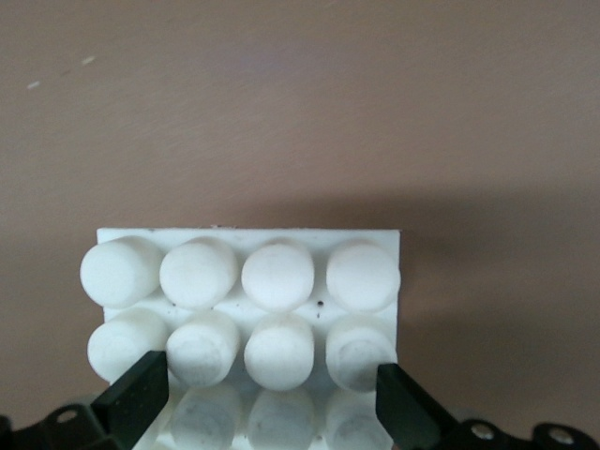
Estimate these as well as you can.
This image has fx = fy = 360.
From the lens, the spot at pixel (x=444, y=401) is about 16.0 centimetres away.
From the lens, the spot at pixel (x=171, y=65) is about 14.9 centimetres away.
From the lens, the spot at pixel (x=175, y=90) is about 15.0 centimetres away.
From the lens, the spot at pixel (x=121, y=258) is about 12.4 centimetres away.
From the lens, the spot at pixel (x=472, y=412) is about 14.1 centimetres away.
